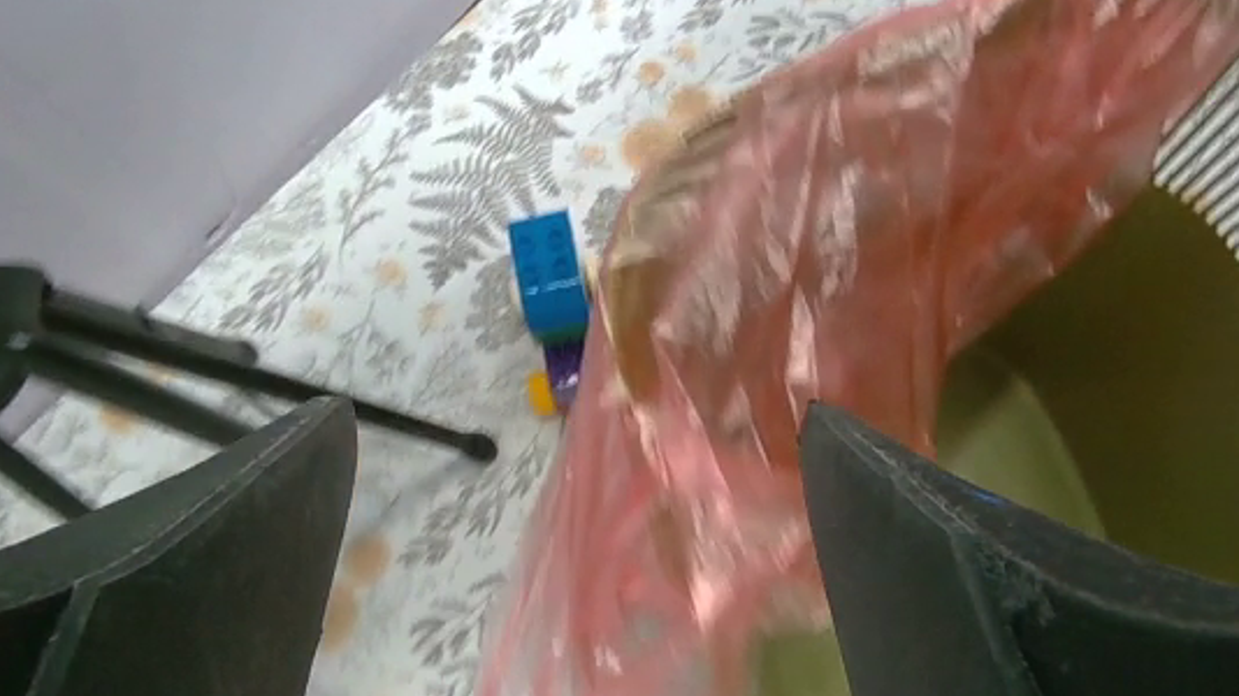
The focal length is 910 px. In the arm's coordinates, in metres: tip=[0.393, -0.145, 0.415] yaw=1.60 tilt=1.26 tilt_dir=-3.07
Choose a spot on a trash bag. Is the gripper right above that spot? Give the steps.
Trash bag: pixel (838, 233)
Spot straight below the gripper: (627, 511)
Error right in the picture ≈ 0.061 m
Error up in the picture ≈ 0.077 m
Picture right, in the arm's axes = (cos(yaw), sin(yaw)) = (cos(1.60), sin(1.60)) = (-0.029, 1.000)
Picture up, in the arm's axes = (-sin(yaw), cos(yaw)) = (-1.000, -0.029)
Move = error right · picture right + error up · picture up = 0.061 · (-0.029, 1.000) + 0.077 · (-1.000, -0.029) = (-0.079, 0.059) m
New position = tip + move = (0.393, -0.145) + (-0.079, 0.059) = (0.314, -0.086) m
Length of the move = √((-0.079)² + 0.059²) = 0.099 m
Lined up (within 0.02 m)? 0.099 ≥ 0.02, so no
